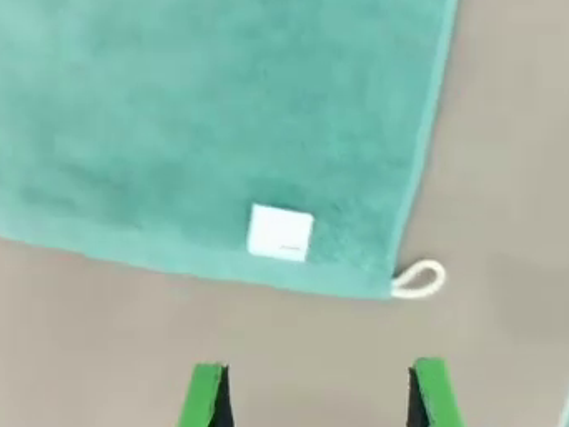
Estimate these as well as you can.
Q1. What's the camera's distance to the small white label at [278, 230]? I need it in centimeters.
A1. Maybe 33.1 cm.

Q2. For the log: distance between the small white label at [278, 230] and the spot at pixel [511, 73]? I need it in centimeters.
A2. Just about 16.2 cm.

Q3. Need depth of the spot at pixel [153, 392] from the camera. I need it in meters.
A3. It's about 0.342 m away.

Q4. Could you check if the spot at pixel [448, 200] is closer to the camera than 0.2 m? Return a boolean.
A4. false

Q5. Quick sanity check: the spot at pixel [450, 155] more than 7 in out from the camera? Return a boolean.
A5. true

